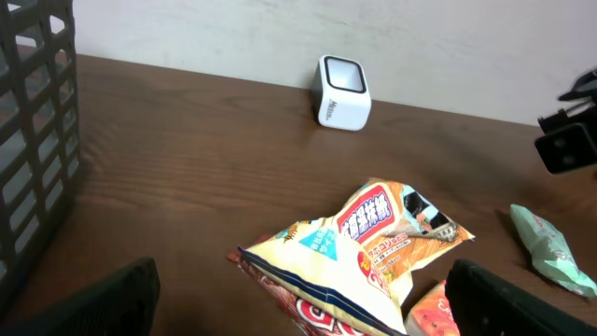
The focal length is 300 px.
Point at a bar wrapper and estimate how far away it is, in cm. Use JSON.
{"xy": [544, 241], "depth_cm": 35.7}
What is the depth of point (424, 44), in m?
0.622
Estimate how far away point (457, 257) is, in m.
0.351
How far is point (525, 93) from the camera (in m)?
0.758
